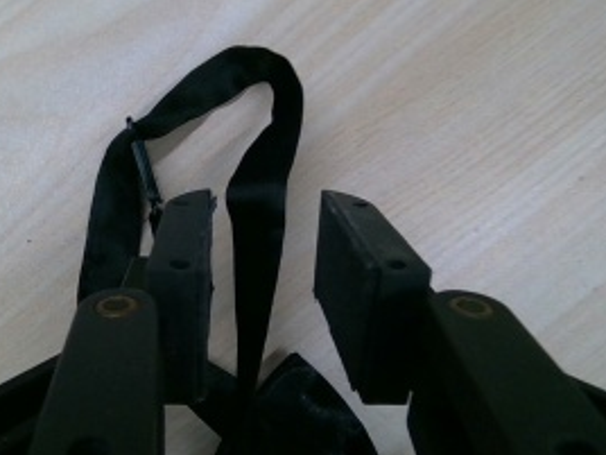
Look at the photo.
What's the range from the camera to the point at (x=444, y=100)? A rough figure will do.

6in.

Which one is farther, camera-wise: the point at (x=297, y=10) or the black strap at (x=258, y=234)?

The point at (x=297, y=10).

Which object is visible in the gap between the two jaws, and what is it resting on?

A black strap, on a pale surface

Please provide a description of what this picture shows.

The picture shows a looped black strap, attached to a piece of dark fabric, lying on a pale wood-grained surface, with two black gripper jaws in the foreground.

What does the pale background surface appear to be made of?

It appears to be made of wood or a wood-effect material.

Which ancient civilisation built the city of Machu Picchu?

The Inca civilisation

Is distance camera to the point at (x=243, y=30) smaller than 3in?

No.

